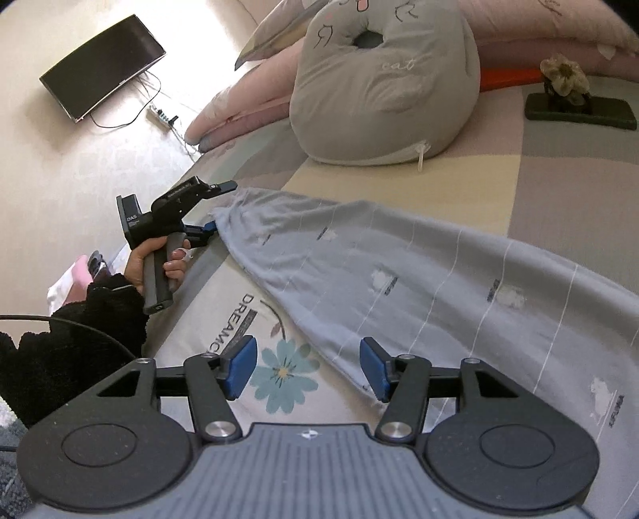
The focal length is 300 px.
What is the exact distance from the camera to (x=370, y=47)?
0.34 meters

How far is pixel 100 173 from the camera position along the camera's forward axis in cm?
130.9

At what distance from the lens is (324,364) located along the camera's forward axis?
0.23m

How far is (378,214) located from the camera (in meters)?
0.29

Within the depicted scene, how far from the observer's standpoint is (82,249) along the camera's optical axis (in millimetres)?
1300

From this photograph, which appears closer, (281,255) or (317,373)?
(317,373)

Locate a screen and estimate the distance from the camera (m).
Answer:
(104, 68), 1.041 m

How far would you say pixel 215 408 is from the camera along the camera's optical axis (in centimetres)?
6.5

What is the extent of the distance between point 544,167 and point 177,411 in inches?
17.56

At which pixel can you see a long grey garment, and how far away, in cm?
[419, 280], 21.9 cm

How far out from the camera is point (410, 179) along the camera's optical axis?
301 millimetres

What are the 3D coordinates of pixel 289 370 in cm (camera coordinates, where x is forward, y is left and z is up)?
(23.8, 1.7, -7.8)

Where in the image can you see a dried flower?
(566,76)

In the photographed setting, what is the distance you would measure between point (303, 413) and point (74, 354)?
29.3 centimetres

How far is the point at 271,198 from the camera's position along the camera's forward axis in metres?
0.44

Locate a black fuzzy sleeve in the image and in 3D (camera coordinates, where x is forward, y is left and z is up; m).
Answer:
(80, 331), at (0.285, 0.286, -0.069)

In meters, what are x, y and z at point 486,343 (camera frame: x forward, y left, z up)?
(0.160, -0.110, -0.042)

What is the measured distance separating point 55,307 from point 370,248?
993 mm

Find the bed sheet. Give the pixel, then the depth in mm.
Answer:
(286, 375), 237 mm

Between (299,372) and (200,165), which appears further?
(200,165)

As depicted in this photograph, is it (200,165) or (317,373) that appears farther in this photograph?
(200,165)

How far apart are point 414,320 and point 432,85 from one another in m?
0.25
